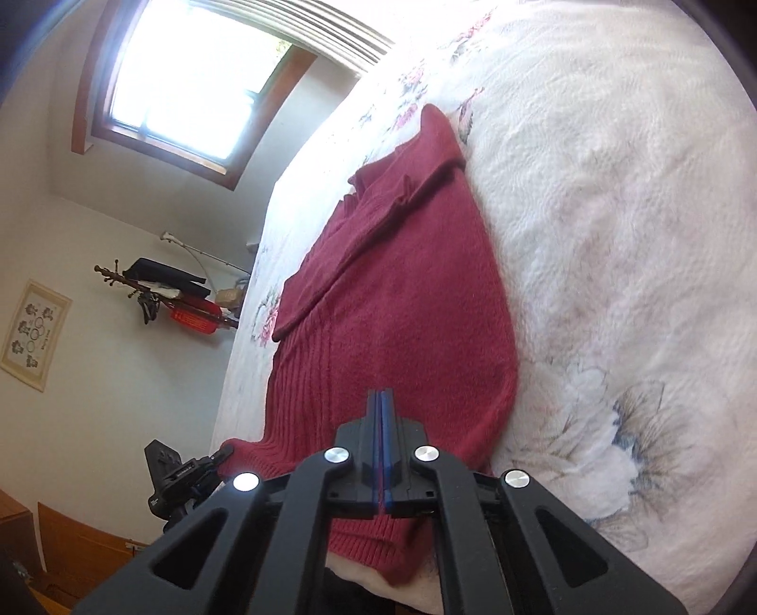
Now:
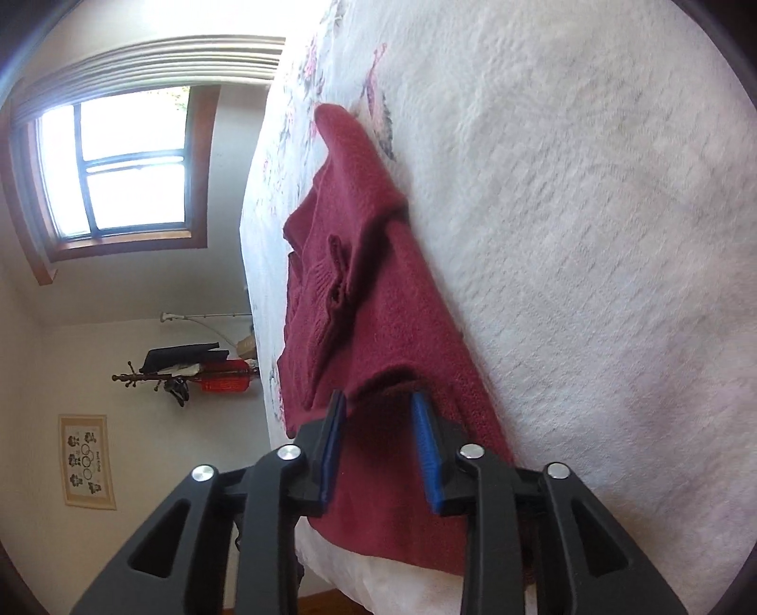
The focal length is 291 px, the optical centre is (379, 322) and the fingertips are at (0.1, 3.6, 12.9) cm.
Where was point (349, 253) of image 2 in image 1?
[419, 181]
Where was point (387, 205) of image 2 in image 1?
[456, 158]
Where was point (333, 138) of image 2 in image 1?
[431, 122]
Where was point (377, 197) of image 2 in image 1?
[452, 154]
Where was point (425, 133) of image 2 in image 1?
[489, 135]
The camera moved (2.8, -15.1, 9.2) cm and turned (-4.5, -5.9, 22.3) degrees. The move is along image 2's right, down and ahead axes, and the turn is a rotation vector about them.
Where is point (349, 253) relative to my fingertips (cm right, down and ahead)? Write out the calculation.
In image 1: (419, 181)
Lens distortion: too large to triangulate
Depth by eye ≈ 21.2 cm
Right of the camera = (x - centre x) * depth / focal length = (349 - 379) * 21.2 / 291 = -2.2 cm
Down from the camera = (y - centre y) * depth / focal length = (253 - 322) * 21.2 / 291 = -5.0 cm
Offset = (right, down, depth) - fingertips = (-2.2, -5.0, 21.2) - (0.1, 3.6, 12.9) = (-2.3, -8.6, 8.3) cm
Between the fingers? no
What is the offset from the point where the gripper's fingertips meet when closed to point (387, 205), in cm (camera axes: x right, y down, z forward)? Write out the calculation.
In image 1: (456, 158)
Lens distortion: too large to triangulate
Depth by eye ≈ 14.9 cm
Right of the camera ≈ 0.5 cm
Down from the camera ≈ -6.3 cm
Offset = (right, down, depth) - fingertips = (0.5, -6.3, 14.9) - (0.1, 3.6, 12.9) = (0.4, -9.9, 2.0) cm
Between the fingers? no
